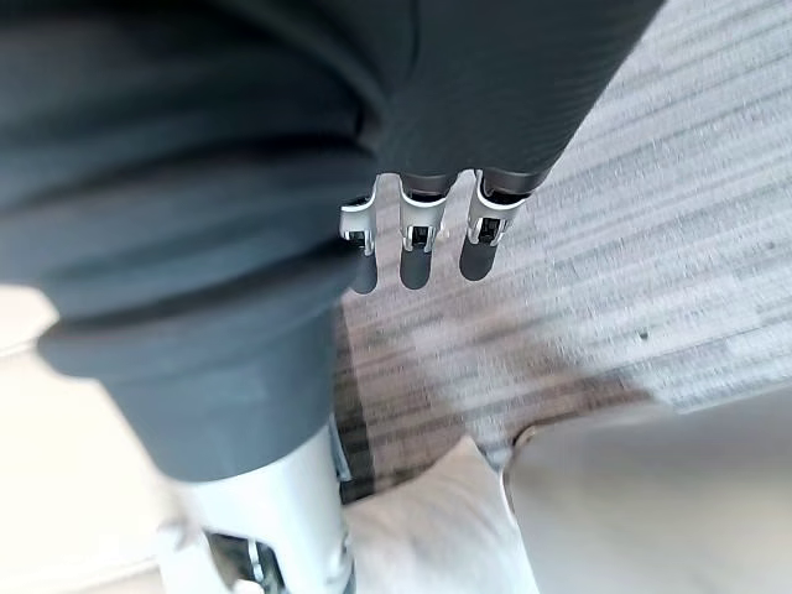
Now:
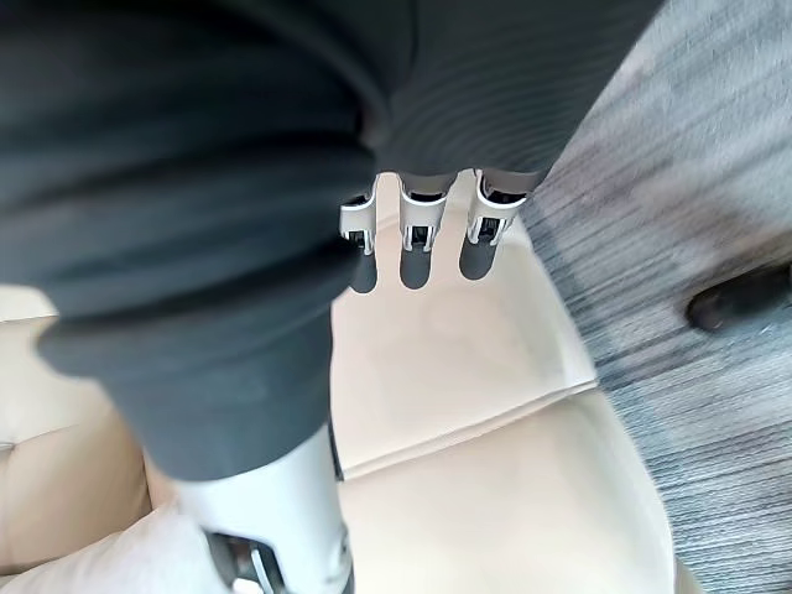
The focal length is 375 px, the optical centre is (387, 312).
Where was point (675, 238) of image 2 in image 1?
[437, 391]
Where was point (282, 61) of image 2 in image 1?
on the gripper
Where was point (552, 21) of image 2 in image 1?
on the gripper
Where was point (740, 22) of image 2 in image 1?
[515, 229]
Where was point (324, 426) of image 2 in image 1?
on the gripper
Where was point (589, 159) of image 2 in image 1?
[392, 301]
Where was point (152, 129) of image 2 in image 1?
on the gripper
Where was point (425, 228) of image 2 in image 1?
on the gripper
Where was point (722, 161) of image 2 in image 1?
[480, 337]
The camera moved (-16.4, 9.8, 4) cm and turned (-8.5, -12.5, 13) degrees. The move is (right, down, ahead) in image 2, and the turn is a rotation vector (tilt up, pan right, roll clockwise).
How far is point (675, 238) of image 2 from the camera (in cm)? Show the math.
Same point in image 1: (437, 391)
Lens distortion: small
With the camera's turn undone = (437, 391) rotated by (8.5, 12.5, -13) degrees = (533, 314)
Parallax in x = 533 - 675 = -142 px
Pixels from centre = 533 - 387 = 146 px
Depth = (focal length * move right - pixels from centre * move ahead) / parallax = (375 * (-16.4) - 146 * 4) / (-142) = (-6150 - 584) / (-142) = -6734 / (-142) = 47.4 cm
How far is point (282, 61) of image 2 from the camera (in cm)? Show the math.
Same point in image 1: it moves with the camera, so can't triangulate
Depth ~ 4.2 cm
